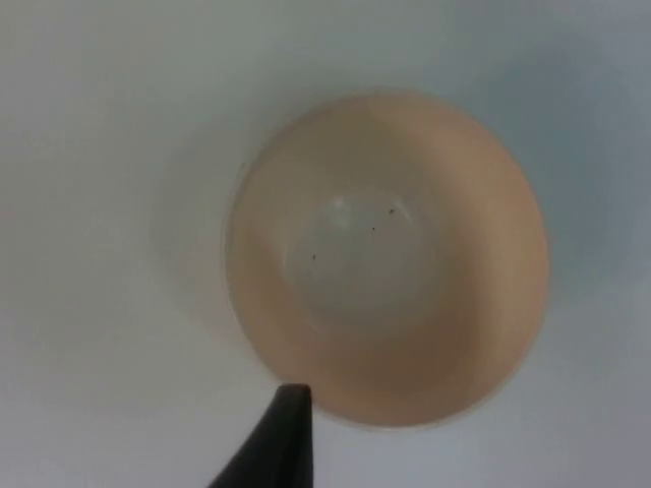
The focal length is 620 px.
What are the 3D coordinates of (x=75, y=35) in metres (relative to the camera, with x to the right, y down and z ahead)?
(-0.125, -0.109, 0.311)

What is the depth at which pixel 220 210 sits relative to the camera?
1.048 feet

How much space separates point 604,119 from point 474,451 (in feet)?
0.688

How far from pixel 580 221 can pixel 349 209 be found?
0.457 ft

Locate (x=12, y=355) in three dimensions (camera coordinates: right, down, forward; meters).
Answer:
(-0.147, 0.046, 0.292)

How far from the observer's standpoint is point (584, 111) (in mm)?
374

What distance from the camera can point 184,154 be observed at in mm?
318

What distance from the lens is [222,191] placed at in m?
0.321

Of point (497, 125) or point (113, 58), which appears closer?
point (113, 58)

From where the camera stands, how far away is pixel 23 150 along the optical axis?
11.84 inches

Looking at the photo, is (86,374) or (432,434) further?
(432,434)

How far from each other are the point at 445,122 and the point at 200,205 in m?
0.127

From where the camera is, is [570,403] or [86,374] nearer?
[86,374]

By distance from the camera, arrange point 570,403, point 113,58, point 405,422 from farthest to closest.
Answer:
point 570,403 > point 113,58 > point 405,422

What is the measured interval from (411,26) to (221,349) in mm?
206

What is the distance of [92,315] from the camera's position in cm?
30.1

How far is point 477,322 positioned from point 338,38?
0.558ft

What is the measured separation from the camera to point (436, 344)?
317mm

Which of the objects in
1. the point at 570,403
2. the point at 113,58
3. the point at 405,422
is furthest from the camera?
the point at 570,403

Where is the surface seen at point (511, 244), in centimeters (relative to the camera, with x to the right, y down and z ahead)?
(8.7, -0.5, 29.8)

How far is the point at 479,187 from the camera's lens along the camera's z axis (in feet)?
1.000

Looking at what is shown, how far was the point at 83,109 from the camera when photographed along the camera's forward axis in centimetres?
30.9

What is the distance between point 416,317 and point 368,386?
0.048 m
